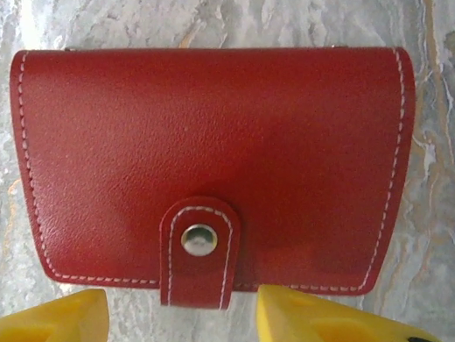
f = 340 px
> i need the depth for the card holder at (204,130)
About 8.7 centimeters
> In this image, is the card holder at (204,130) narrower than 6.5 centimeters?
No
